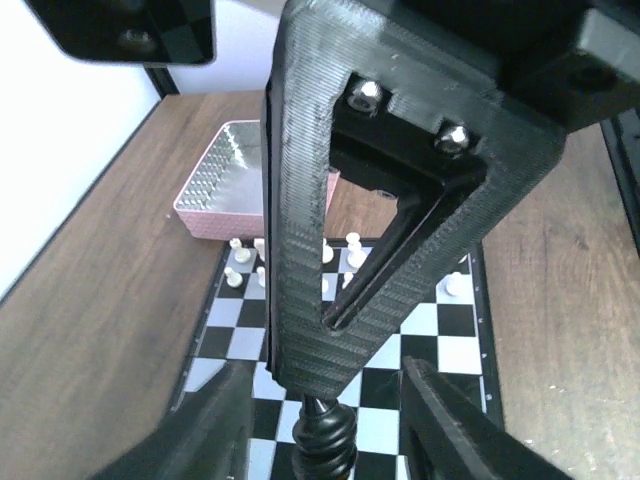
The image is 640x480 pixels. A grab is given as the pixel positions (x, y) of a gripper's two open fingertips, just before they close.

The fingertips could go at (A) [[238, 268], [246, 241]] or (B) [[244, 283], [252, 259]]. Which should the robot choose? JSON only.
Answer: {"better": "A", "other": "misses"}

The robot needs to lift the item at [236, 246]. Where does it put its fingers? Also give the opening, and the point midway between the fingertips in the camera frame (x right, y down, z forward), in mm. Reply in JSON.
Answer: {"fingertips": [[239, 266], [245, 243]], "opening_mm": 31, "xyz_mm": [-89, 12, 429]}

